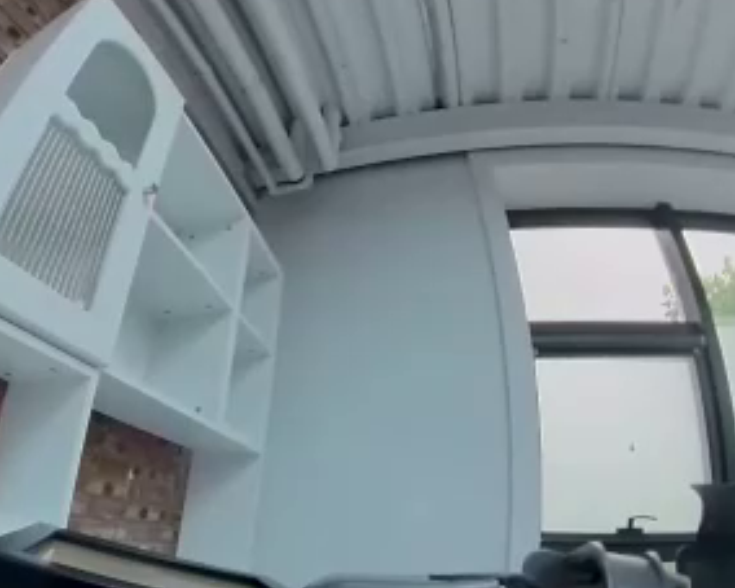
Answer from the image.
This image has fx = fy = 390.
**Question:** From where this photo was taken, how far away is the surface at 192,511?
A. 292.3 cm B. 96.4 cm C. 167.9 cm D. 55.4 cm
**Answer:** B. 96.4 cm

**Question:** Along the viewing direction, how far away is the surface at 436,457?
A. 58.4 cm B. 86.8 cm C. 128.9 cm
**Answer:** C. 128.9 cm

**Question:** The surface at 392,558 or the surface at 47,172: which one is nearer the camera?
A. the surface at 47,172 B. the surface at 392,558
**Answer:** A. the surface at 47,172

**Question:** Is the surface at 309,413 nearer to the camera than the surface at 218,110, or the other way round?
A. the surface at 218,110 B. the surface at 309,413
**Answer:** B. the surface at 309,413

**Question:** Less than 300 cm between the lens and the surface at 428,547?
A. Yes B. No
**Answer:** A. Yes

